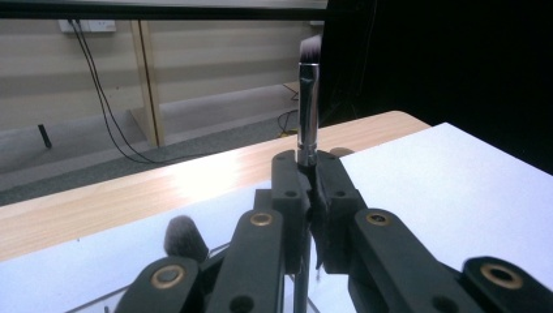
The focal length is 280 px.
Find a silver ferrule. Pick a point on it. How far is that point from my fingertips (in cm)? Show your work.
Where the fingertips would meet: at (301, 175), depth ≈ 11.4 cm
Silver ferrule: at (308, 115), depth ≈ 9.1 cm
Ahead = object depth - fingertip depth = 9.1 - 11.4 = -2.3 cm
Right of the fingertips ≈ 0.1 cm
Down from the fingertips ≈ -2.1 cm
Distance = √(ahead² + right² + down²) = √((-2.3)² + 0.1² + (-2.1)²) = 3.1 cm
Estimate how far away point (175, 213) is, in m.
0.29
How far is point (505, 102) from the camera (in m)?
0.87
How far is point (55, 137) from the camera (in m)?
1.46
